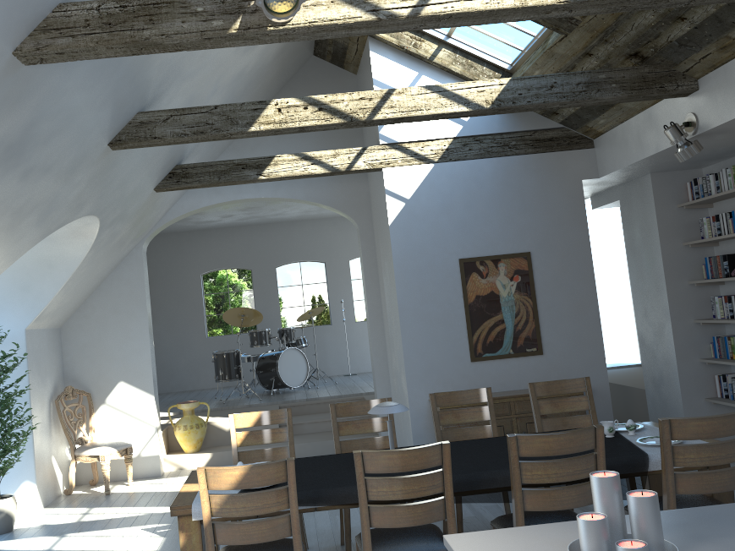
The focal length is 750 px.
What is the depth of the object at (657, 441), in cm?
429.5
